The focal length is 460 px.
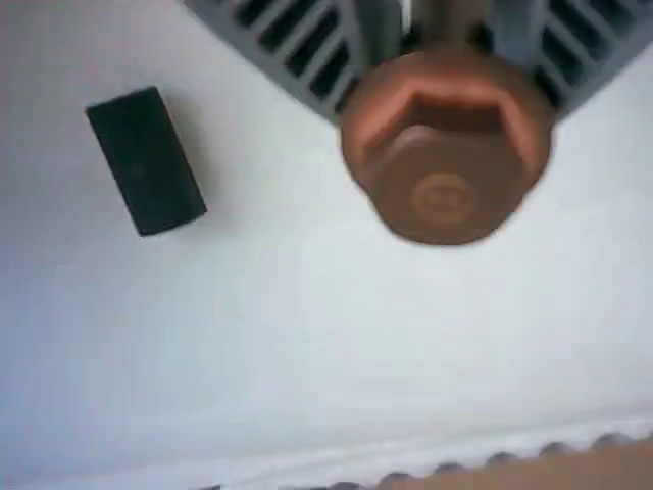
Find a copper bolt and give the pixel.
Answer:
(445, 152)

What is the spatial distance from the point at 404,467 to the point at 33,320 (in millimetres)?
196

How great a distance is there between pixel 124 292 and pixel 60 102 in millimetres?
111

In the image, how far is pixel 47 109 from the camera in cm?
25.1

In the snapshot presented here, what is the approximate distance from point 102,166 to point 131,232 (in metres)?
0.040

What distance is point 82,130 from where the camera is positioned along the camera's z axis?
25.1 centimetres

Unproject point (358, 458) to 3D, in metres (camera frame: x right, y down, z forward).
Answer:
(0.021, 0.107, 0.227)

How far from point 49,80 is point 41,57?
15 mm

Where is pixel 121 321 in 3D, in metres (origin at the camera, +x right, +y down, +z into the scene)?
(-0.096, 0.040, 0.230)

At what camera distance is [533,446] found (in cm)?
23.6

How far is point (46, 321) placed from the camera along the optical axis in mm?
229

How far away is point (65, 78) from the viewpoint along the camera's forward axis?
0.256m

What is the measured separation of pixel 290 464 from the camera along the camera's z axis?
0.223 m

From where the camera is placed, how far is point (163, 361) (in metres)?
0.227

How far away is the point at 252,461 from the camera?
222 mm
